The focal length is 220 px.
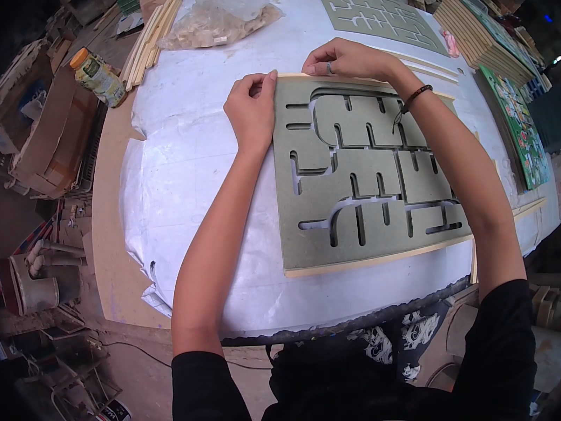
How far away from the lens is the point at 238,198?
0.26 metres

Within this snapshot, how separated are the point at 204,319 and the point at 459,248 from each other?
17.98 inches

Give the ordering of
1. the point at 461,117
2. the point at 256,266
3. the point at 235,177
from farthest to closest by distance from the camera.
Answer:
the point at 461,117
the point at 256,266
the point at 235,177

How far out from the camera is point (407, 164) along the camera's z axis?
0.991ft

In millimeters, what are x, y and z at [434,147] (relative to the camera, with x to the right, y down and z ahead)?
(197, -81, 218)

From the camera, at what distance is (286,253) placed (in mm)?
274

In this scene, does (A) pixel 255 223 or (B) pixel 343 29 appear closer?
(A) pixel 255 223

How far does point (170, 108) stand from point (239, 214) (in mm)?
246

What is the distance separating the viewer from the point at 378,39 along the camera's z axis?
367 millimetres

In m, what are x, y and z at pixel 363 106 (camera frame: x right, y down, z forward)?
(0.138, -0.175, 0.314)

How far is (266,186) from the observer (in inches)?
12.53

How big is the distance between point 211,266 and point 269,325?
5.07 inches

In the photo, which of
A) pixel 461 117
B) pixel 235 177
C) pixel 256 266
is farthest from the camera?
pixel 461 117

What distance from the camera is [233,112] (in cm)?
27.2

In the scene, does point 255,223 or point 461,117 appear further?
point 461,117

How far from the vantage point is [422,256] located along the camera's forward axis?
12.35 inches

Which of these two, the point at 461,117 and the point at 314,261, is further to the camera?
the point at 461,117

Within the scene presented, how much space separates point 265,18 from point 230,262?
19.71 inches

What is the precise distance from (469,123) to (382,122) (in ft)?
1.01

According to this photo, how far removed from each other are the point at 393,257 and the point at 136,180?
418 mm

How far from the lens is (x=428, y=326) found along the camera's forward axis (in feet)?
1.19

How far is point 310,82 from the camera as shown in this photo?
304 mm

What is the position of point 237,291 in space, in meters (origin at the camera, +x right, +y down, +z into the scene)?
(-0.064, 0.118, 0.294)
